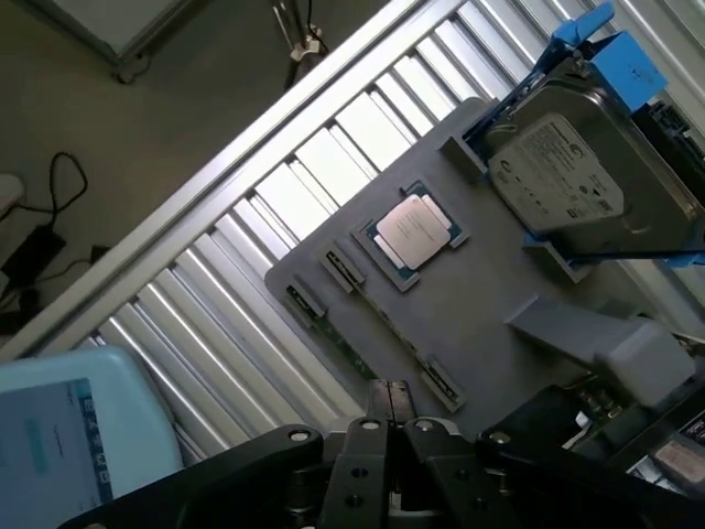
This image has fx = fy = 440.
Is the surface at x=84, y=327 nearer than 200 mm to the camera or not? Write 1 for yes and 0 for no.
0
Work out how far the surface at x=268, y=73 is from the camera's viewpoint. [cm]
The camera sees the surface at x=268, y=73 at a depth of 115.6 cm.
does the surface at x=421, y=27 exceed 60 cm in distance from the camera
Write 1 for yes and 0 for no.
0
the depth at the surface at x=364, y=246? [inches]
The surface at x=364, y=246 is at a depth of 12.1 in.
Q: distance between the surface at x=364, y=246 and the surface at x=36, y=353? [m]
As the crow flies, the surface at x=364, y=246 to the surface at x=36, y=353 is 0.272 m.
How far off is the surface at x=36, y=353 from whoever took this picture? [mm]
The surface at x=36, y=353 sits 339 mm from the camera.
